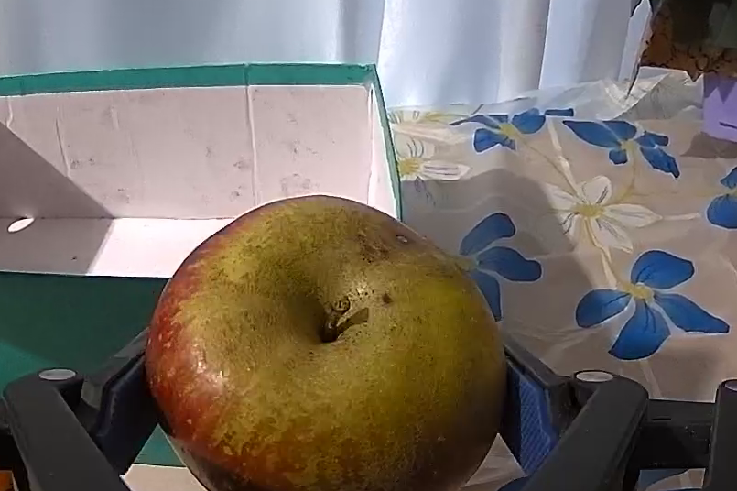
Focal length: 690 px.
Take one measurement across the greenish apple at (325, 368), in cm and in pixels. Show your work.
Real span: about 5.6 cm
Opposite edges: (174, 448), (478, 289)
Span in pixels = sqrt((478 - 174)^2 + (448 - 289)^2) = 343 px
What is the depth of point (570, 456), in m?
0.07
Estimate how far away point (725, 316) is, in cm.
34.8
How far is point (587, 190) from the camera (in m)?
0.48
